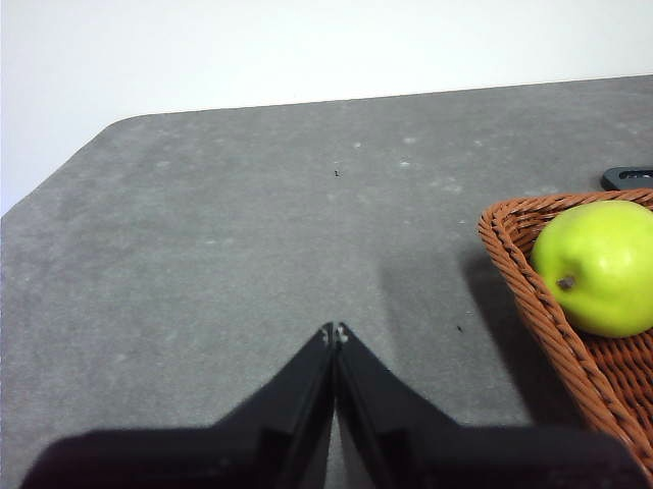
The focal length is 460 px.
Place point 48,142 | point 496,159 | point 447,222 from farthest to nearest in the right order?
point 48,142 → point 496,159 → point 447,222

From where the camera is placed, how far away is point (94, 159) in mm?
597

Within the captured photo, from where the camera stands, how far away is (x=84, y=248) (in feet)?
1.343

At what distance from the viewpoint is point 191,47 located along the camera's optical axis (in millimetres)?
684

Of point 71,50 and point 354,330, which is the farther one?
point 71,50

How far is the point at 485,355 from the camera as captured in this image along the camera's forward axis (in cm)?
27.6

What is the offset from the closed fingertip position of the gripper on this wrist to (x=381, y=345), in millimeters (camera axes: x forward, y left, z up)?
(154, -29, -36)

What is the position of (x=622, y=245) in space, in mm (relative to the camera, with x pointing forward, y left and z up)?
(224, -139, 0)

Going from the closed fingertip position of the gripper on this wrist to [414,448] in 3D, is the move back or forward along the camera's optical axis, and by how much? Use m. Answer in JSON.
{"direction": "back", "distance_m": 0.079}

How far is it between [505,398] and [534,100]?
1.772 ft

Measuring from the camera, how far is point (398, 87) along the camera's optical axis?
0.726 metres

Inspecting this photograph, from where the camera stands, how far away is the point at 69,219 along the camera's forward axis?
457 mm

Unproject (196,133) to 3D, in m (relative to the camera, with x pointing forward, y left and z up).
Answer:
(0.649, 0.193, 0.156)

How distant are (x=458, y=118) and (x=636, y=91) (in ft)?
0.898

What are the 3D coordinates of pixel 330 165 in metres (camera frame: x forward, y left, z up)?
(0.524, 0.005, 0.091)

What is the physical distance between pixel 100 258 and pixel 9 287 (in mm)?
68

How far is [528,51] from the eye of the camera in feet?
2.318

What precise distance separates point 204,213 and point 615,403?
0.367 m

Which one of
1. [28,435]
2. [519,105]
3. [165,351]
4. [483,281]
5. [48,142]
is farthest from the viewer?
[48,142]

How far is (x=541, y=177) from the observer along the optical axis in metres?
0.462

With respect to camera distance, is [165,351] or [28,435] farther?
[165,351]

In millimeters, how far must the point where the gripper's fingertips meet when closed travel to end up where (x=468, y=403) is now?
148

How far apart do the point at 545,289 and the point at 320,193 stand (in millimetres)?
283

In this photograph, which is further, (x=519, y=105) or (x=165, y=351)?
(x=519, y=105)

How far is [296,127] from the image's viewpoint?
643mm

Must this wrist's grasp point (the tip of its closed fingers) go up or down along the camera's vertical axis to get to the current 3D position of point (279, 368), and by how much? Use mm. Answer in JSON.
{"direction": "down", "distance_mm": 47}
